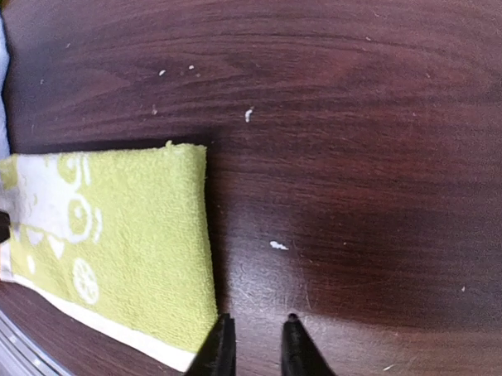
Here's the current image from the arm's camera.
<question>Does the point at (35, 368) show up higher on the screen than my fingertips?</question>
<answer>No.</answer>
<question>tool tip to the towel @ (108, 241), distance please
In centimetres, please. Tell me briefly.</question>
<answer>Something like 11.3cm.</answer>
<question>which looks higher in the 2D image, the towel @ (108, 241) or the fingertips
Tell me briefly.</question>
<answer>In the 2D image, the towel @ (108, 241) appears higher than the fingertips.</answer>
